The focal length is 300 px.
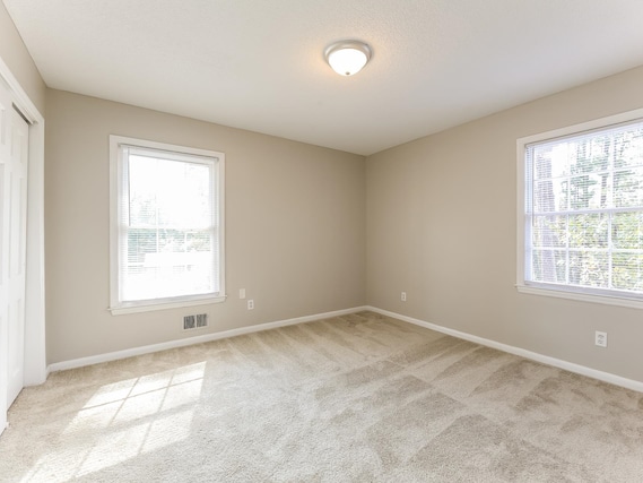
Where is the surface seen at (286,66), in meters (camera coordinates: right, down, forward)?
(-0.27, -1.39, 2.42)

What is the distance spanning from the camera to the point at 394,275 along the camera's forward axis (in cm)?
451

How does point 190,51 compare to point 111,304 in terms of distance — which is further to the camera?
point 111,304

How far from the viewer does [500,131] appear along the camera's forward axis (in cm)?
316

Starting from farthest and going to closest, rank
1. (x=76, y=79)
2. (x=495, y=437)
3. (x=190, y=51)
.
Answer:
(x=76, y=79) → (x=190, y=51) → (x=495, y=437)

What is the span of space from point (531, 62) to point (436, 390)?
2.67 m

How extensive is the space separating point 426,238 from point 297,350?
2.19 m

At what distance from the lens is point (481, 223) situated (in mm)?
3351

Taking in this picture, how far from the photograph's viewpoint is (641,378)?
2.29 m

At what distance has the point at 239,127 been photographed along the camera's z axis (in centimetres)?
377

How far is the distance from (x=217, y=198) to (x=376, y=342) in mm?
2527

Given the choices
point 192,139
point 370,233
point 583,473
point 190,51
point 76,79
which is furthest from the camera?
point 370,233

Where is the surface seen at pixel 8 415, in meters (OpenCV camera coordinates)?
(-2.11, 1.18, 2.16)

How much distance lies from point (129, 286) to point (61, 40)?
6.97ft

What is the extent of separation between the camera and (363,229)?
499 centimetres

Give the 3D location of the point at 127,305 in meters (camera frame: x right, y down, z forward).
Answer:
(-1.95, 0.65, 3.16)

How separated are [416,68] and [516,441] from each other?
269cm

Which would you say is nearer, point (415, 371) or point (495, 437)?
point (495, 437)

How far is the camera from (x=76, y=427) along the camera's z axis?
2041 millimetres

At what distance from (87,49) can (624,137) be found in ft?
13.9

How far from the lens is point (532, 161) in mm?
2947

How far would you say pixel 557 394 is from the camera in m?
2.27

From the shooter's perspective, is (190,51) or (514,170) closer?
(190,51)
